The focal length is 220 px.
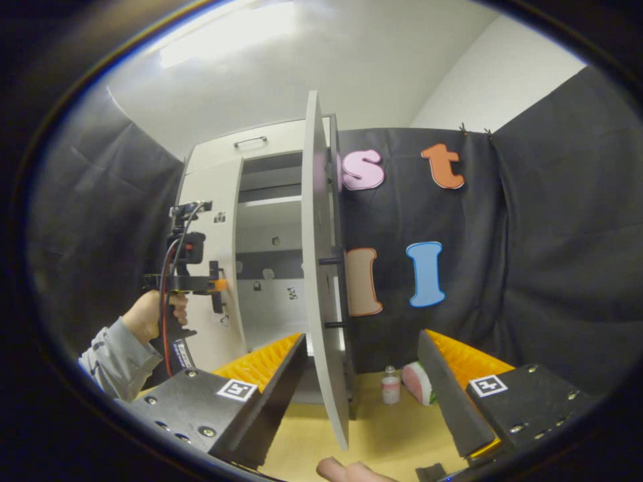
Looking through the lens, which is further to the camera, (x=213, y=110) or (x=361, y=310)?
(x=213, y=110)

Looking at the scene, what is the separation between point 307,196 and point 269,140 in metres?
0.441

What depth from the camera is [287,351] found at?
11.8 centimetres

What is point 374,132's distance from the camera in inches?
24.71

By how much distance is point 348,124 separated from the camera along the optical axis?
171.2 centimetres

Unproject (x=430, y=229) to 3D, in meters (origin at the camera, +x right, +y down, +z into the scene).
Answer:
(0.297, -0.038, 0.533)

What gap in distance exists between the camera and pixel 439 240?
20.59 inches

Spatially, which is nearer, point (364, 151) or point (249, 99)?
point (364, 151)

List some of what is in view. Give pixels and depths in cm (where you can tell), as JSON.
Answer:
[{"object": "handle", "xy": [250, 142], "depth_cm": 51.7}, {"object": "wooden floor", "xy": [386, 428]}, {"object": "small bottle", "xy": [389, 387], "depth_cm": 35.4}, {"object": "watermelon-slice toy", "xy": [417, 382]}]

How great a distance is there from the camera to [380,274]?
53.5 centimetres

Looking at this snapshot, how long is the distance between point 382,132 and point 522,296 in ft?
2.412

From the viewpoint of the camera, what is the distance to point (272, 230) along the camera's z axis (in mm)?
585

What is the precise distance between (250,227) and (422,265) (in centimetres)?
49.2

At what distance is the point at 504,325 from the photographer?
0.410 metres

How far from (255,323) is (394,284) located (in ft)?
1.343

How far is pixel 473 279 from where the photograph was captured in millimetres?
475

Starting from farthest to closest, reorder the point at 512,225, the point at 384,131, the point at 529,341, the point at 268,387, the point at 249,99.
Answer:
1. the point at 249,99
2. the point at 384,131
3. the point at 512,225
4. the point at 529,341
5. the point at 268,387

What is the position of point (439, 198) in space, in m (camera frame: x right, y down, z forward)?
(0.337, -0.145, 0.542)
